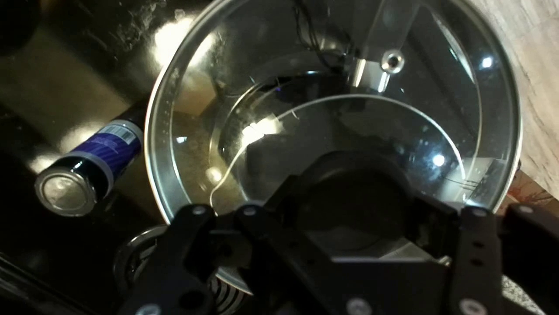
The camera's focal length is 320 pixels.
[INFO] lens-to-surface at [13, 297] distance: 0.397 metres
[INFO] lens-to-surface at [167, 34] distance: 0.298 metres
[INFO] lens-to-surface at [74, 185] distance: 0.233 metres
